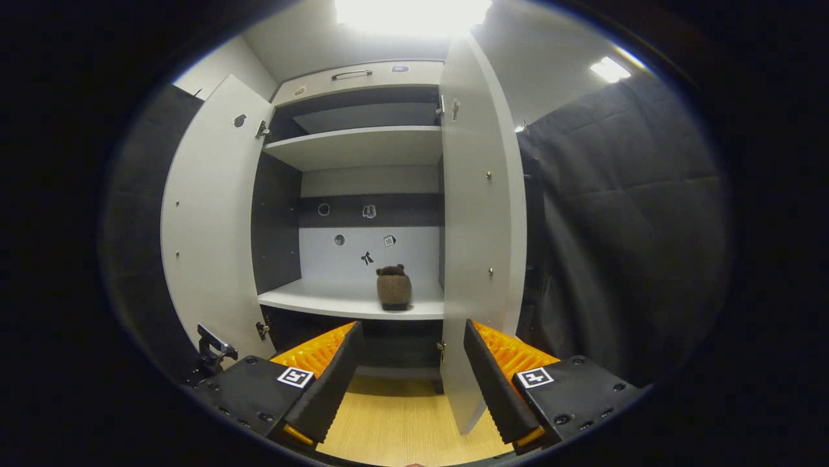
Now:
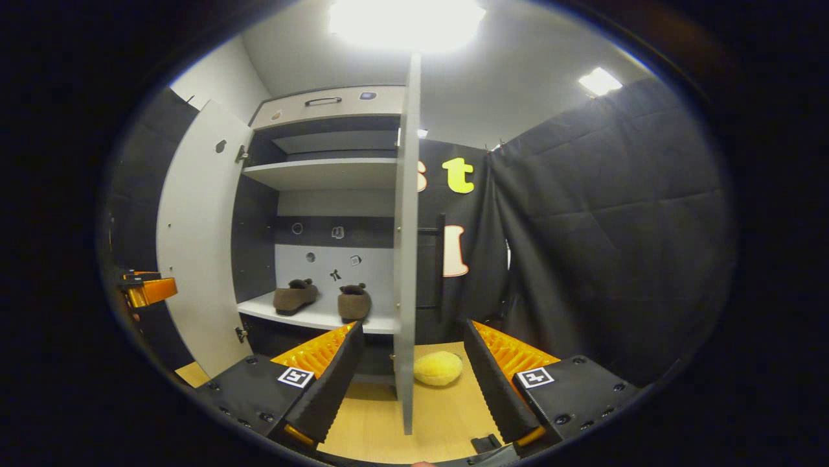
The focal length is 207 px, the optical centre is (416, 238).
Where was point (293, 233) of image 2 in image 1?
[319, 215]
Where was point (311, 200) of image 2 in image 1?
[338, 179]
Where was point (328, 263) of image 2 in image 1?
[358, 245]
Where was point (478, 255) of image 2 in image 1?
hidden
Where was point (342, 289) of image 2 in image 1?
[379, 272]
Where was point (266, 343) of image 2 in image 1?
[291, 338]
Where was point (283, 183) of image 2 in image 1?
[307, 161]
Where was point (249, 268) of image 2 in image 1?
[271, 254]
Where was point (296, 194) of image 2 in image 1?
[321, 174]
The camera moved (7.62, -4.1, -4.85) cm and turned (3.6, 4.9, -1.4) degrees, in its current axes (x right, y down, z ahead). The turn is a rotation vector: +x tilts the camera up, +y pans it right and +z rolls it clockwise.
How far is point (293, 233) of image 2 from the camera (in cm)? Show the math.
Match in image 1: (319, 215)
Lens distortion: too large to triangulate
Estimated depth ≈ 72.9 cm
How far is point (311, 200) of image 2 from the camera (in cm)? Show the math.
Match in image 1: (338, 179)
Lens distortion: too large to triangulate
Estimated depth ≈ 74.7 cm
